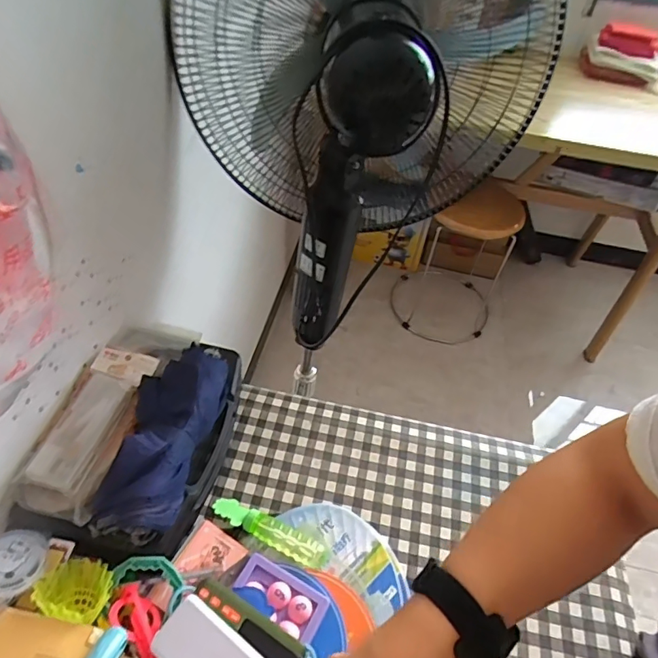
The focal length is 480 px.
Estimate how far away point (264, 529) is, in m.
0.524
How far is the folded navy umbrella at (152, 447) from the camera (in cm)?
50.3
